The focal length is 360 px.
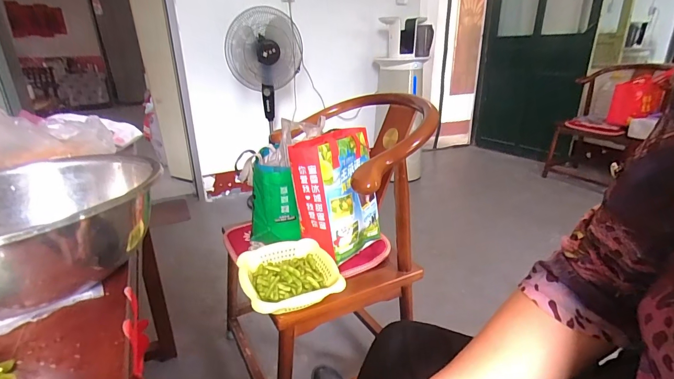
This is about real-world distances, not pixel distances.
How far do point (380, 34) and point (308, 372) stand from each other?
214.1 centimetres

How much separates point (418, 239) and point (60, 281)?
1730 mm

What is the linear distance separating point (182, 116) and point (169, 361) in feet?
5.63

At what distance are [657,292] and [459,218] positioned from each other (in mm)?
1925

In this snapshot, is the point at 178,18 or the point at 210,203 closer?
the point at 178,18

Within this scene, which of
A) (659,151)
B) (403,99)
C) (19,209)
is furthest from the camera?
(403,99)

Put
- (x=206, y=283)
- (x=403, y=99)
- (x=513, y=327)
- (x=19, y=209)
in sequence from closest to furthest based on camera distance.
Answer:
(x=513, y=327)
(x=19, y=209)
(x=403, y=99)
(x=206, y=283)

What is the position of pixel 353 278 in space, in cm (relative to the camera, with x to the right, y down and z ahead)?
(4.1, 22.3, 89.5)

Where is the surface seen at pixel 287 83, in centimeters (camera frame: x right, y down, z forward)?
(-29.1, -61.7, 207.5)

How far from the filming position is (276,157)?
1066 mm

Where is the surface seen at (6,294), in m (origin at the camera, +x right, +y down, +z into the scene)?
(-0.279, 0.089, 0.301)

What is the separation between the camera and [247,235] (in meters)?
1.07

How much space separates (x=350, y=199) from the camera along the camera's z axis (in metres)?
0.89

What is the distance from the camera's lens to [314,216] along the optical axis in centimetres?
87.7

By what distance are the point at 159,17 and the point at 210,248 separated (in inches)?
62.84

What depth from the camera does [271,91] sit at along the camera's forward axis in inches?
81.34

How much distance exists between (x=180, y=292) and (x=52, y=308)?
118.3cm

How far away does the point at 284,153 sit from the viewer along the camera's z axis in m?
1.01

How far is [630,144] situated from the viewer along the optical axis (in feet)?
7.14

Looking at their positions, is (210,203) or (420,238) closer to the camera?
(420,238)

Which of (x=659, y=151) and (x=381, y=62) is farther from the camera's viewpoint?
(x=381, y=62)

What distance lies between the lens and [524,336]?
1.137 ft

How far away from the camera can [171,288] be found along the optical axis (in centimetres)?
141.7
